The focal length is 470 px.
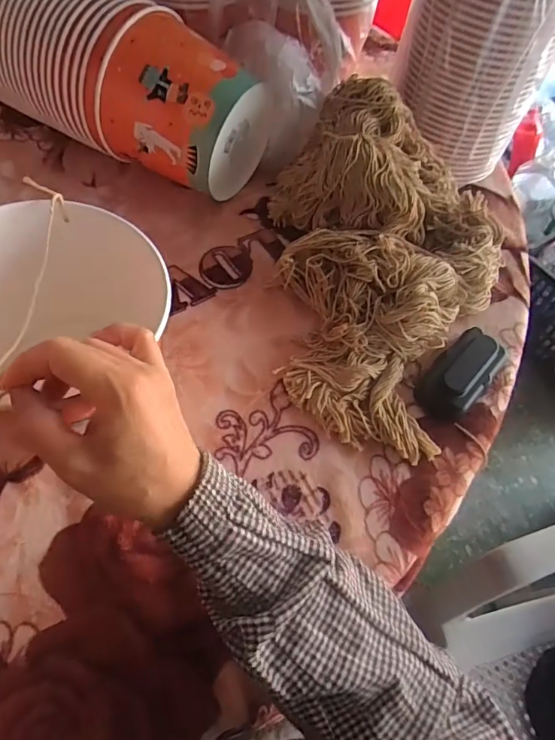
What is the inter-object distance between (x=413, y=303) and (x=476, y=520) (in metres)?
0.940

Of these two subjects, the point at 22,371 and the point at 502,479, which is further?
the point at 502,479

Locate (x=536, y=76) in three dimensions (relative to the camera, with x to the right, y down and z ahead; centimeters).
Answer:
(28.5, -32.3, 52.1)

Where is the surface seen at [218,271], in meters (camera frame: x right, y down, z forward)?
(-0.064, -0.107, 0.512)

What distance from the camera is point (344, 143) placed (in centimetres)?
48.3

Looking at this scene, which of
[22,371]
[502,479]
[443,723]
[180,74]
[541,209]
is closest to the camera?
[22,371]

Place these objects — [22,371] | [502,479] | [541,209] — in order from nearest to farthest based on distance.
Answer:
1. [22,371]
2. [502,479]
3. [541,209]

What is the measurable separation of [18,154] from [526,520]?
1294 mm

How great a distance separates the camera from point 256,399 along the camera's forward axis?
434 millimetres

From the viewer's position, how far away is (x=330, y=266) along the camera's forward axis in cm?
48.2

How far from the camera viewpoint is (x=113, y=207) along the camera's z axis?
55.1 cm

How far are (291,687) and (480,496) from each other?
1.085m

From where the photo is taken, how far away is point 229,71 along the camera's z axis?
1.550 ft

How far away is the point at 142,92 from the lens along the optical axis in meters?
0.470

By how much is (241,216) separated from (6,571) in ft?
1.382

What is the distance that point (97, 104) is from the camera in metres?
0.492

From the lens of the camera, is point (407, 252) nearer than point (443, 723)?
No

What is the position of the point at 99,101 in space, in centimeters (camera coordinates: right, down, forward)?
(-18.3, -27.7, 48.8)

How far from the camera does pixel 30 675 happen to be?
31.2 cm

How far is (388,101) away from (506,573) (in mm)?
534

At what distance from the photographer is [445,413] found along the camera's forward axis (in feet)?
1.413

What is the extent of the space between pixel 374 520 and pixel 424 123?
47.3 centimetres

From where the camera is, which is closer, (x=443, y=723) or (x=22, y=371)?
(x=22, y=371)
